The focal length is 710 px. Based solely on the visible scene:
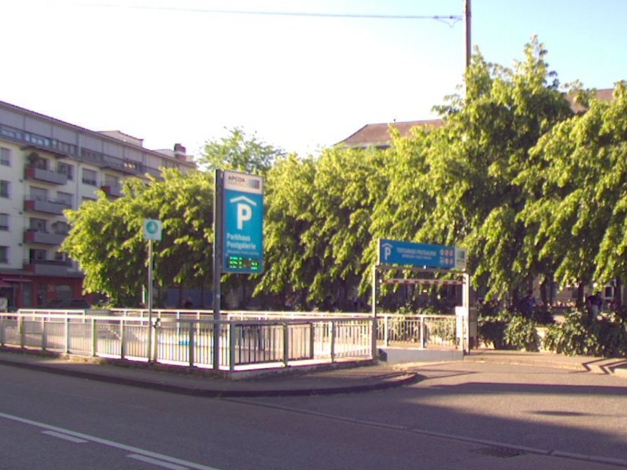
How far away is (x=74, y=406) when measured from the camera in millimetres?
11088

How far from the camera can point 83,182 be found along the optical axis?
76.1 metres

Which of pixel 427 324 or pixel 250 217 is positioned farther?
pixel 427 324

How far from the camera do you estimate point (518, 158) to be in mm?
18860

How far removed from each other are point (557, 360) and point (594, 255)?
266 cm

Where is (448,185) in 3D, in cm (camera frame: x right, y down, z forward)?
(386, -136, 1997)

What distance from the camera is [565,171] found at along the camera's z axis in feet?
55.0

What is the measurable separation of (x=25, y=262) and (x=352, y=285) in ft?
160

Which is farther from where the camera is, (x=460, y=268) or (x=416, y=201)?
(x=416, y=201)

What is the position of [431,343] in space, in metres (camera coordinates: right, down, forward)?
(3.98, 3.55, 23.44)

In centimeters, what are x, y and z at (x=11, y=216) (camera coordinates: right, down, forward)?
(-2631, -148, 6706)

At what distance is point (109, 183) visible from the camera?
79714mm

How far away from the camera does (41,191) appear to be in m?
70.4

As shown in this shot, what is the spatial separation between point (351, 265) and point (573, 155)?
475 inches

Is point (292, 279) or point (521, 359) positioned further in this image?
point (292, 279)

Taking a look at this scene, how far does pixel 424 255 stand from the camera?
17.7 m

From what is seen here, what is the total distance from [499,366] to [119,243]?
2410cm

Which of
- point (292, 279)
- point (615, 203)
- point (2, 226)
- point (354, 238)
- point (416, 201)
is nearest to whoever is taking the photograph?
point (615, 203)

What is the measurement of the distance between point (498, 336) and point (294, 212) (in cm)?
1116

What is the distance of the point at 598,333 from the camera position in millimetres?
16624

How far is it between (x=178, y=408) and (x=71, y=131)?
6705 cm

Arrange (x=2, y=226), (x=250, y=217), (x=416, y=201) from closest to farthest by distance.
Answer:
(x=250, y=217) < (x=416, y=201) < (x=2, y=226)

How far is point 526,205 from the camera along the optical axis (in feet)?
60.8
